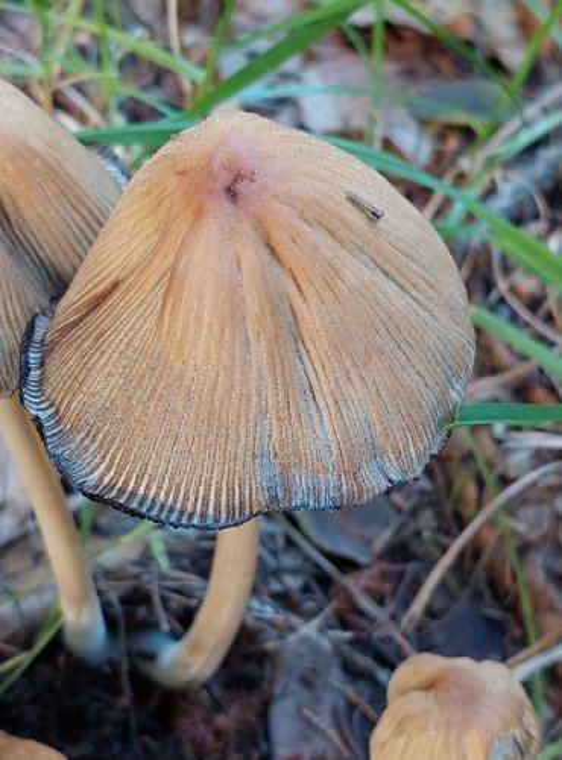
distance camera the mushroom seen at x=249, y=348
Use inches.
Somewhere near 5.0 in.
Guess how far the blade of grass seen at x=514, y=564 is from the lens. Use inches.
Around 7.1 in.
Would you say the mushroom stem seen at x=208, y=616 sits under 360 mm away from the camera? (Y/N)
Y
